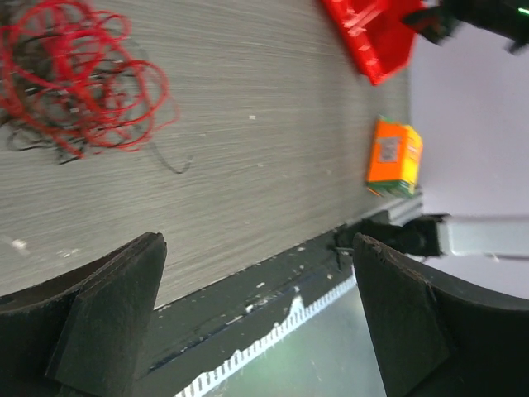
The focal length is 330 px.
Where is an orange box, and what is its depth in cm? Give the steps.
Pixel: (397, 144)
Opposite edges: (389, 193), (401, 124)
Size in the image = √((401 - 389)² + (193 - 124)²) = 70 px
Real size ≈ 13.2 cm
Depth = focal length × real size / size in the image = 330 × 13.2 / 70 = 62.2 cm
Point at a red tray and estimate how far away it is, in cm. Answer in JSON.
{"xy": [378, 41], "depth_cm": 61.8}
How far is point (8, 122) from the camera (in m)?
0.24
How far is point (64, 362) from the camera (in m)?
0.07
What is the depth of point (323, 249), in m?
0.54
